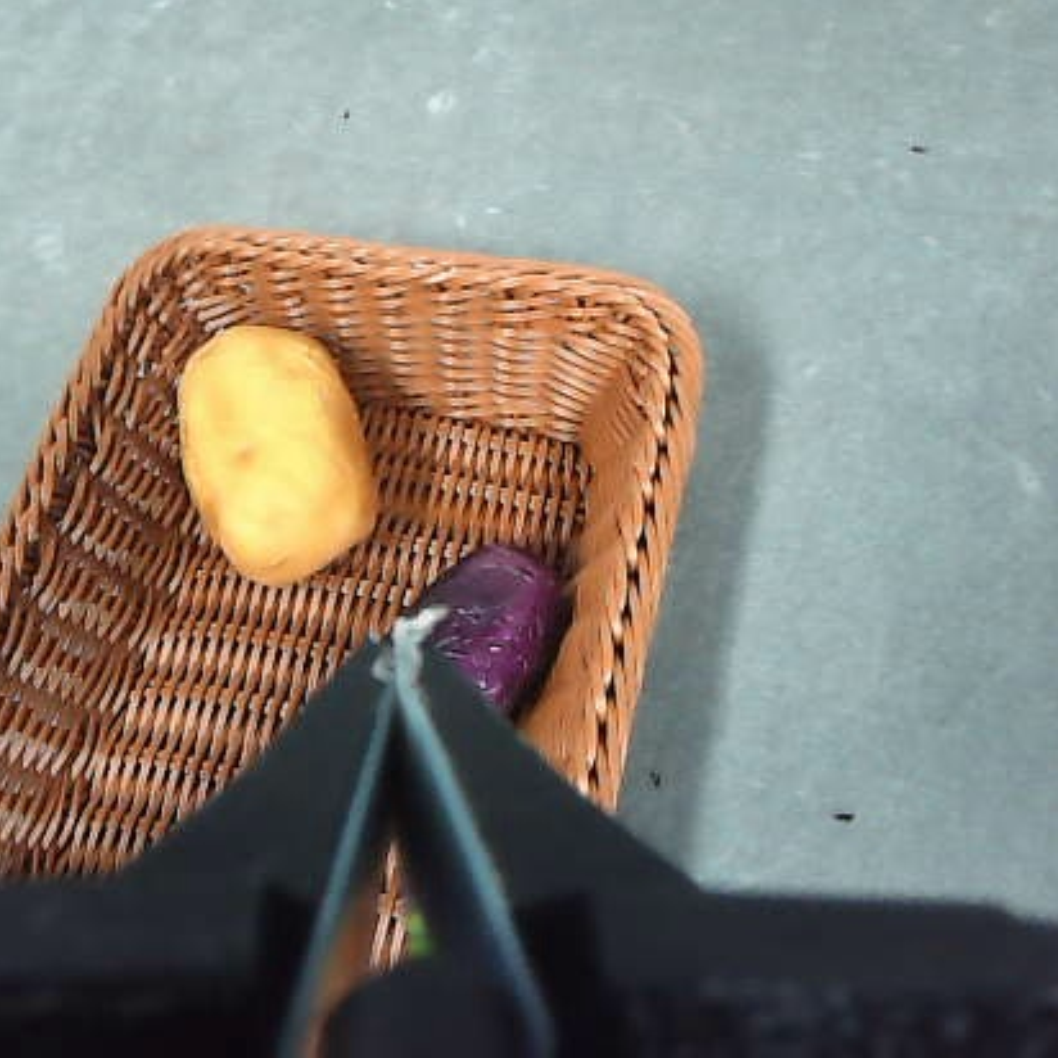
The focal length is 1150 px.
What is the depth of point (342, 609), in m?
0.372
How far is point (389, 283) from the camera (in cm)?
37.2
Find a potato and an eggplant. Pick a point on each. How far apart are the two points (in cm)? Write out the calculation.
Potato: at (278, 450), depth ≈ 33.9 cm
Eggplant: at (496, 620), depth ≈ 32.4 cm
Gap across the image ≈ 7.9 cm
Depth gap = 33.9 − 32.4 = 1.5 cm
Distance = √(gap across the image² + depth gap²) = √(7.9² + 1.5²) = 8.0 cm
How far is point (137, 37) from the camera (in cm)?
52.9
